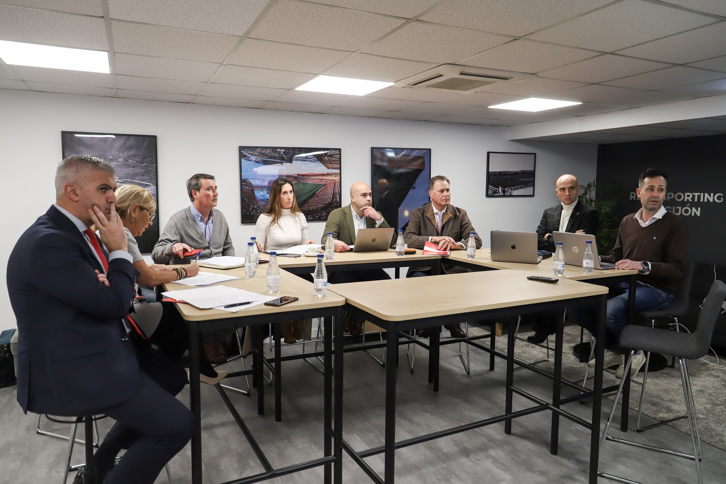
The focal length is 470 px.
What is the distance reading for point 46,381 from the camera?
1471mm

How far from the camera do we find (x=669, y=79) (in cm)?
365

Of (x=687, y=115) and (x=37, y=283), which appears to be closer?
(x=37, y=283)

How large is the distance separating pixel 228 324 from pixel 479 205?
5.33 meters

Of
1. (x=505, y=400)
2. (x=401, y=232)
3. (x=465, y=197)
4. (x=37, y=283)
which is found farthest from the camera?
(x=465, y=197)

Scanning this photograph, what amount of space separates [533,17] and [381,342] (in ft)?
8.54

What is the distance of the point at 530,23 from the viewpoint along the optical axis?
248 centimetres

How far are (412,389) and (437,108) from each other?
312 cm

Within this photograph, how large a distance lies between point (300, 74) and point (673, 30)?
2.43 m

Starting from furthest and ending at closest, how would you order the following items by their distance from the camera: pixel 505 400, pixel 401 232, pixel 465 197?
pixel 465 197, pixel 401 232, pixel 505 400

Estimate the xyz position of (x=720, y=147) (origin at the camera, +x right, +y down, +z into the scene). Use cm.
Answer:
(443, -117, 576)

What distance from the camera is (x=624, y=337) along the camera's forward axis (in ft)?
7.80

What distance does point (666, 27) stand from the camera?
253 cm

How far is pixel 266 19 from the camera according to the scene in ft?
7.98

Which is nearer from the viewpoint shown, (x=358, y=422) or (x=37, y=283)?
(x=37, y=283)

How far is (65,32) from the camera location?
8.48 ft

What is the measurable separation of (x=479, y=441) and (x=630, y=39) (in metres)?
2.48

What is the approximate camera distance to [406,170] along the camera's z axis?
6.02 m

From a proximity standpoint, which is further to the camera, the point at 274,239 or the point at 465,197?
the point at 465,197

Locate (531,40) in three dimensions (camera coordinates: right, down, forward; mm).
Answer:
(999, -1192, 2752)

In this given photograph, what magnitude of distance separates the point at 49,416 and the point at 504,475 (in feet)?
7.67

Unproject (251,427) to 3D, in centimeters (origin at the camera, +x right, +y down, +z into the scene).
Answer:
(-66, 110, 276)

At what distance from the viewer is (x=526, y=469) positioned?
2.32 meters
